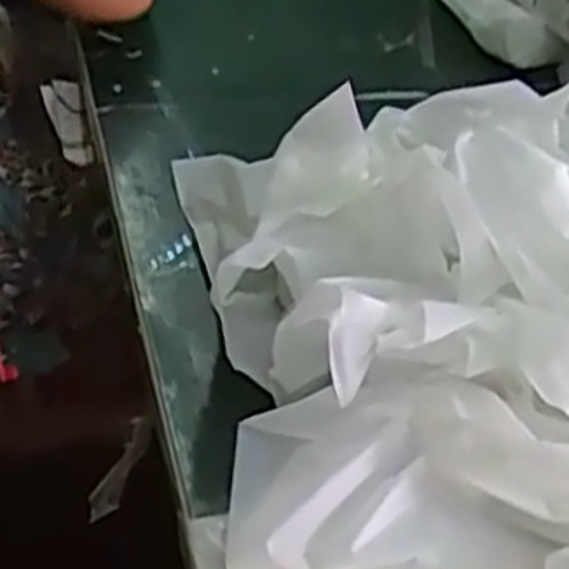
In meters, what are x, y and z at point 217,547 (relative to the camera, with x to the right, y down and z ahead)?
(-0.027, 0.105, 0.440)

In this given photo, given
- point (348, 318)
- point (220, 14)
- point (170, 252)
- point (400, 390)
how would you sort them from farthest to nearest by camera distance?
point (220, 14), point (170, 252), point (400, 390), point (348, 318)

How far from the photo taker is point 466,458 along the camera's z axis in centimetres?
43.8

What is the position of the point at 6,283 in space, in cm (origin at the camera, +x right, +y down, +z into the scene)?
(-21.5, -0.1, 83.5)

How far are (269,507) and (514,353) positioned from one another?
0.387 ft

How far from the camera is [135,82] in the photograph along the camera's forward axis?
2.287ft

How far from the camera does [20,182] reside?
835mm

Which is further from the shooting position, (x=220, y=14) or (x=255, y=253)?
(x=220, y=14)

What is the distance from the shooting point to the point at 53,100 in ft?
2.289

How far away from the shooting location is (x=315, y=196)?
0.543m

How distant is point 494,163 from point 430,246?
1.83 inches

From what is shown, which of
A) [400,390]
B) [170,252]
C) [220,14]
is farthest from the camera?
[220,14]

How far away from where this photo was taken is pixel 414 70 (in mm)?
772

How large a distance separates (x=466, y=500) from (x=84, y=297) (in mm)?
464

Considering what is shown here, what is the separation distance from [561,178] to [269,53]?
33.0 centimetres

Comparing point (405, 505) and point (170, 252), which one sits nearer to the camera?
point (405, 505)

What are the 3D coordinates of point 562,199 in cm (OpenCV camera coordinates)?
(12.2, -3.7, 49.1)

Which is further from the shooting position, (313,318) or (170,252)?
(170,252)

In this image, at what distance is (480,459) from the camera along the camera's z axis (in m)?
0.436

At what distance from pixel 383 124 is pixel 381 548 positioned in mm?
268

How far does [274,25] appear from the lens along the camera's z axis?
0.803 metres

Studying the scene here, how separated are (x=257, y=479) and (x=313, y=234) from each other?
0.117m

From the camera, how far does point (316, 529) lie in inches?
16.99
